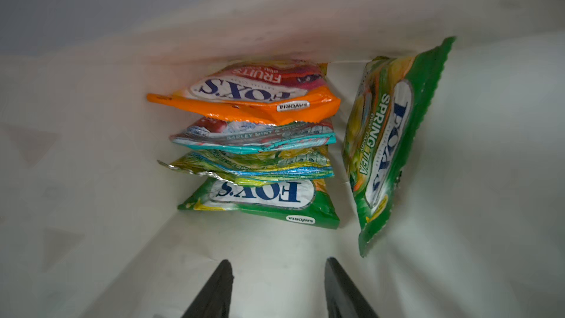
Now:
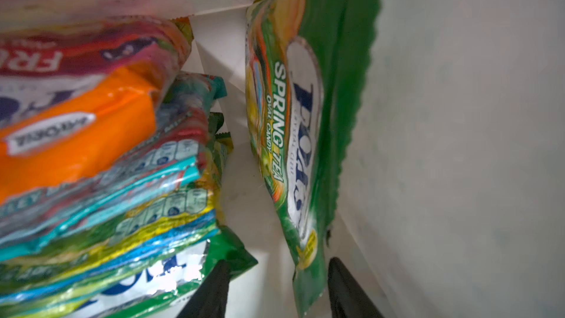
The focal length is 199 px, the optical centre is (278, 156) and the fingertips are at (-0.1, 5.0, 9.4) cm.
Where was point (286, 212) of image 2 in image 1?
[363, 195]
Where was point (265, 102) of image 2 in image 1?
[368, 118]
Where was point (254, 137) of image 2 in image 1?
[350, 144]
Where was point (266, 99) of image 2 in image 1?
[370, 116]
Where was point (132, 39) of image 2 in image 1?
[310, 74]
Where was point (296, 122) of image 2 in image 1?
[389, 129]
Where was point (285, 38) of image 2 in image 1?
[395, 80]
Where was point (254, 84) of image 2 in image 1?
[363, 107]
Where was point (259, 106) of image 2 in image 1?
[363, 120]
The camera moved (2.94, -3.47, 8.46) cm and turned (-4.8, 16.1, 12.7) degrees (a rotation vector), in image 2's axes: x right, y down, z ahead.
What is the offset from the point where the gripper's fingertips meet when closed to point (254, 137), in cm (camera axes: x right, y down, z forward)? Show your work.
Match in image 1: (350, 144)
Lens distortion: small
Without the rotation = (350, 144) rotated by (4.8, -16.1, -12.7) degrees = (286, 119)
Parallax in x = 286 - 254 = 32 px
Pixels from centre = 286 - 278 = 8 px
Depth = (focal length · move right - pixels from centre · move ahead) / parallax = (199 · 2.94 - 8 · 8.46) / 32 = (585.06 - 67.68) / 32 = 517.38 / 32 = 16.2 cm
Right of the camera ≈ -2.0 cm
Down from the camera ≈ -1.4 cm
From the fingertips = (right, down, depth) - fingertips = (-2.0, -1.4, 16.2) - (-0.1, 5.0, 9.4) = (-1.9, -6.4, 6.8) cm
Between the fingers? no
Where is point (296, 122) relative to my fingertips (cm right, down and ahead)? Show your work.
Match in image 1: (389, 129)
Lens distortion: small, but non-square pixels can throw off triangulation
Depth ≈ 8.4 cm
Right of the camera ≈ 0.7 cm
Down from the camera ≈ -1.3 cm
From the fingertips = (right, down, depth) - fingertips = (0.7, -1.3, 8.4) - (-0.1, 5.0, 9.4) = (0.8, -6.3, -1.0) cm
Between the fingers? no
